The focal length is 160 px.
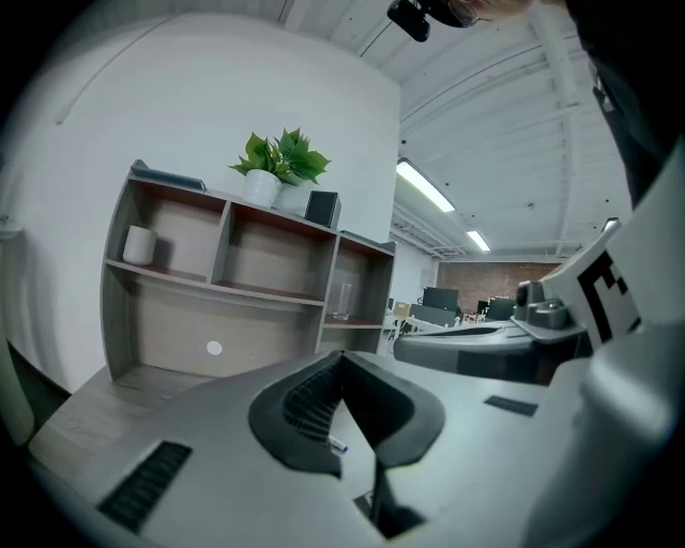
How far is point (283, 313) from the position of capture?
52.4 cm

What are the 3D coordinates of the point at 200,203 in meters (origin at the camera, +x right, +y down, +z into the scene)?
(-0.389, -0.196, 0.351)

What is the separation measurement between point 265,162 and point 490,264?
18.642 feet

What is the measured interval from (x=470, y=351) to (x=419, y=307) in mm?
2813

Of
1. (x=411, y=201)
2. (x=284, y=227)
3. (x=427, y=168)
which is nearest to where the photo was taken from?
(x=284, y=227)

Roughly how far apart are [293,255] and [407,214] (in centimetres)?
329.0

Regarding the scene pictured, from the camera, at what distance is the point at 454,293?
2.154 metres

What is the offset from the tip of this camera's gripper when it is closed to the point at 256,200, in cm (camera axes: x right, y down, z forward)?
(-22.3, -24.2, 26.3)

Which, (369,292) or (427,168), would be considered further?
(427,168)

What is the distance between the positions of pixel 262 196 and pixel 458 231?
4.288 m

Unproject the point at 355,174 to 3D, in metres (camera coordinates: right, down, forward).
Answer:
(0.072, -0.434, 0.646)

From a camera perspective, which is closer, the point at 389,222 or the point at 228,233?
the point at 228,233

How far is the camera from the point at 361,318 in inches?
25.99

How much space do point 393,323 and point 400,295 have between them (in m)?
0.899

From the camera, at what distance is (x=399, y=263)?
430.5cm

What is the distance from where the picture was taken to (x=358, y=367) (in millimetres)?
88

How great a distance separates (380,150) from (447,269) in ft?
17.757

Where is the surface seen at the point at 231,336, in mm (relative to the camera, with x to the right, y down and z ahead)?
(-348, 205, 447)

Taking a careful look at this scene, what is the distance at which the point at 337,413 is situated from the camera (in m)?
0.406

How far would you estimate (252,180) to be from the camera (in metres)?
0.361

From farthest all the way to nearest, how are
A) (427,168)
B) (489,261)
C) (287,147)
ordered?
(489,261)
(427,168)
(287,147)

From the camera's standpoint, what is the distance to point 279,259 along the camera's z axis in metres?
0.519

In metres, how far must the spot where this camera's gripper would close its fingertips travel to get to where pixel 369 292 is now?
0.567

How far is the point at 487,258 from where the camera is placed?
12.299 ft

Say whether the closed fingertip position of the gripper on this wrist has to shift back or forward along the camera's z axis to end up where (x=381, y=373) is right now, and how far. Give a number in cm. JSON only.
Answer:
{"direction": "back", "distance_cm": 3.4}

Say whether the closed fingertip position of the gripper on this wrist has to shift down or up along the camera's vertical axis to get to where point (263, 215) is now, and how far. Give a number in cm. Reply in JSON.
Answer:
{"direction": "up", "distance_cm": 20.9}
